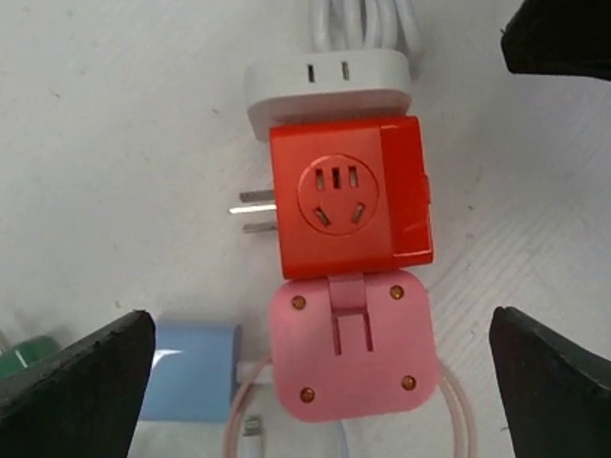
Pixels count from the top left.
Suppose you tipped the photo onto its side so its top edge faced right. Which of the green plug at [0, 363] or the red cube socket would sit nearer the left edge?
The green plug
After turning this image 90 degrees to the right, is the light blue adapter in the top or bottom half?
Top
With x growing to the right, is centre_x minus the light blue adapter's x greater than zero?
Yes
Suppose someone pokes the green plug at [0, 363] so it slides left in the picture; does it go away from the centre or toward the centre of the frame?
Away from the centre
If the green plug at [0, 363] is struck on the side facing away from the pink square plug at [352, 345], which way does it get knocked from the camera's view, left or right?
Right
